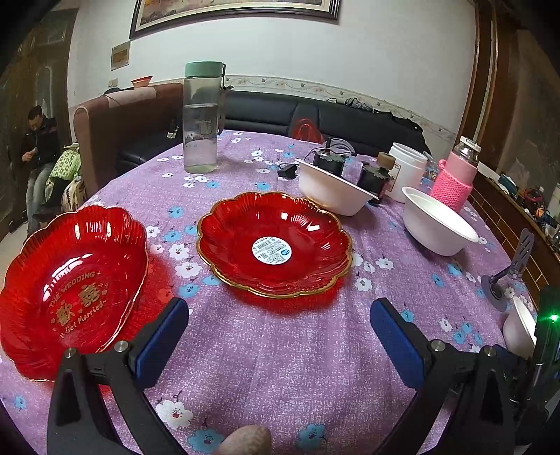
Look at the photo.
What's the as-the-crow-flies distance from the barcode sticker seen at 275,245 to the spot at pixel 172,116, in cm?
167 cm

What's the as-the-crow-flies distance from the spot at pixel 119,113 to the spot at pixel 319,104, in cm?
129 cm

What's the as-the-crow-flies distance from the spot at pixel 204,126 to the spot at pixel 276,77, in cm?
141 cm

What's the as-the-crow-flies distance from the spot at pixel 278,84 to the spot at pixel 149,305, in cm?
168 cm

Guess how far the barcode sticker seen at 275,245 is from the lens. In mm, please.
243 mm

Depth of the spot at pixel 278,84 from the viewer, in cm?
133 cm

